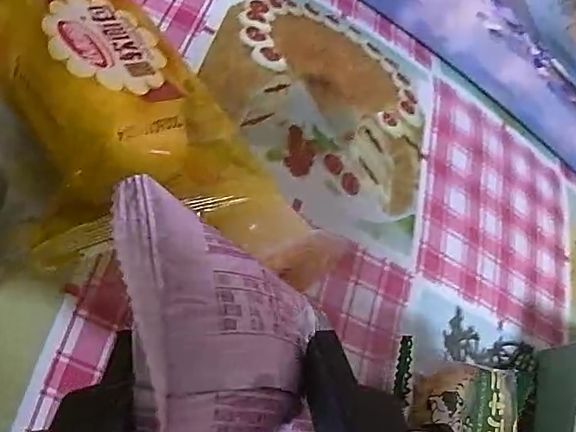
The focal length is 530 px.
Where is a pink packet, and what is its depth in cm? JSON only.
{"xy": [222, 335], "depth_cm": 10.3}
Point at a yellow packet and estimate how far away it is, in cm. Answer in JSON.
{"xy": [111, 101], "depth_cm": 13.6}
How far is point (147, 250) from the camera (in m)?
0.102
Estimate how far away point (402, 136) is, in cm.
24.7
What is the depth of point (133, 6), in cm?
16.4
